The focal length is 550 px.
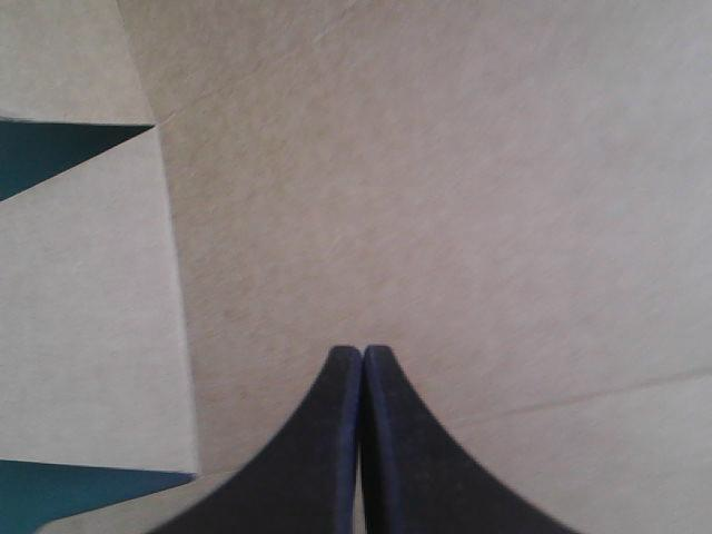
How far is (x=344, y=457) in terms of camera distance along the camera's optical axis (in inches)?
3.03

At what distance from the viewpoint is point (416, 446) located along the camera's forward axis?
0.080 m

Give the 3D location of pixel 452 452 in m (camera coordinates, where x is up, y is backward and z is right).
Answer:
(-0.030, -0.079, 0.014)

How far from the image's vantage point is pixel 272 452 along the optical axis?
0.078m

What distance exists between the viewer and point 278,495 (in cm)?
6.6

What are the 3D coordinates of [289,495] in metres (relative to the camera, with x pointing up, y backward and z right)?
(-0.031, -0.066, -0.008)

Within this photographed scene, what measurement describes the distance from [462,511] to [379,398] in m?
0.032

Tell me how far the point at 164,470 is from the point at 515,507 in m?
0.260

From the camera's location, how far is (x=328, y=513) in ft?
0.204

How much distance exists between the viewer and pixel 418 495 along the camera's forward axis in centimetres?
6.7

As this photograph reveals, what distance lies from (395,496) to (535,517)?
0.053ft

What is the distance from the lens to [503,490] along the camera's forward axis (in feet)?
0.229

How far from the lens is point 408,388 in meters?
0.099

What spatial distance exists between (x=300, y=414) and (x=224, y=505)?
26 mm

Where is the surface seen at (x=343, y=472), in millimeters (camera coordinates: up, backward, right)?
(-31, -73, -2)

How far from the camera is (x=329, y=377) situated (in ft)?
0.332
